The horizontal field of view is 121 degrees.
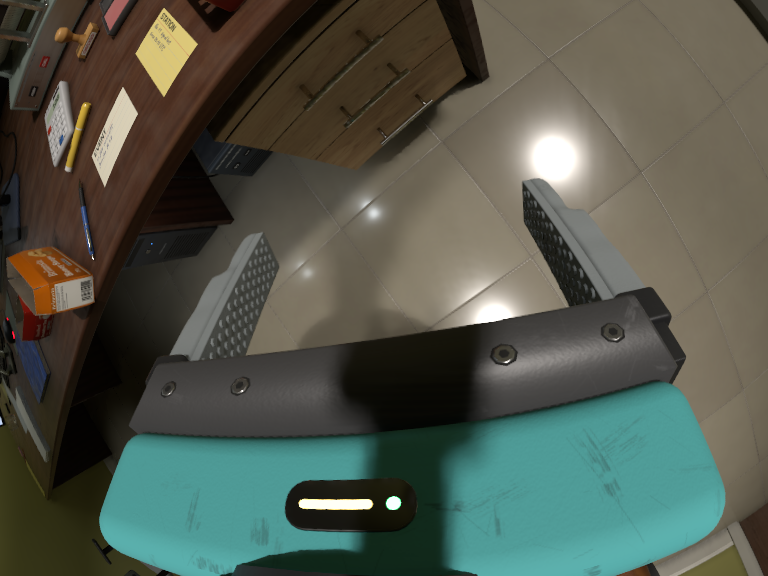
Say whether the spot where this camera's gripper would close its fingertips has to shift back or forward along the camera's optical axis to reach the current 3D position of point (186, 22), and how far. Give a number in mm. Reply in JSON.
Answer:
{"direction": "forward", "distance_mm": 159}

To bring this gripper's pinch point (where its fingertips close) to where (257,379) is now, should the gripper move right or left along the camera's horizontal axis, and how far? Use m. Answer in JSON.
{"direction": "left", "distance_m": 0.028}

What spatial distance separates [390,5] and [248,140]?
32.8cm

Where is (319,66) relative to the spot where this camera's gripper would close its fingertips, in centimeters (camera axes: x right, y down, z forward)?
(-10.7, -32.8, 35.3)

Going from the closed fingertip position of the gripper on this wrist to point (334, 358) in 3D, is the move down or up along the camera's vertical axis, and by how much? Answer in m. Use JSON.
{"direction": "down", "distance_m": 0.040}

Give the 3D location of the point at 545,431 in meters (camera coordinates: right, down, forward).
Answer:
(0.023, 0.020, 0.045)

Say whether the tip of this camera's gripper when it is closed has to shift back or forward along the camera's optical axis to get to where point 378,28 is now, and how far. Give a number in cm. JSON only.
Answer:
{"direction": "forward", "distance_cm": 34.2}

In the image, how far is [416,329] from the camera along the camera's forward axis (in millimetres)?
1096

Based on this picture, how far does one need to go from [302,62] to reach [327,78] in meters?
0.082

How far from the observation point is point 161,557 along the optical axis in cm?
4.1

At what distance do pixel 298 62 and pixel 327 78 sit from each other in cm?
8.9

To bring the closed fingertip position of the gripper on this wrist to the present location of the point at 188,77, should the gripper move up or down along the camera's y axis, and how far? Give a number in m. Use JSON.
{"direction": "up", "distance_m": 0.210}

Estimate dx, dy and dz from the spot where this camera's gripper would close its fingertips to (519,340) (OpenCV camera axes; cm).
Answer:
(2.0, 3.6, -9.0)

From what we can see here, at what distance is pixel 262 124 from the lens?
1.806ft

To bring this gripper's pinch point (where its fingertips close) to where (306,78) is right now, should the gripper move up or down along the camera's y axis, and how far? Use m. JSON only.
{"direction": "up", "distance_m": 0.311}

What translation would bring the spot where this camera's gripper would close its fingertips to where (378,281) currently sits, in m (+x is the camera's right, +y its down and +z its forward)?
(-0.020, 0.007, 0.956)

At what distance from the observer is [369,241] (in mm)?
1090

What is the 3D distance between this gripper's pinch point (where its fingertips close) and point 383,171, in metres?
0.937

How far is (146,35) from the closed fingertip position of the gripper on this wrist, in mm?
490

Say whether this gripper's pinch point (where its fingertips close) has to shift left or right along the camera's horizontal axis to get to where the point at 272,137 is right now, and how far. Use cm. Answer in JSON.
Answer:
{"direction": "left", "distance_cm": 20.7}
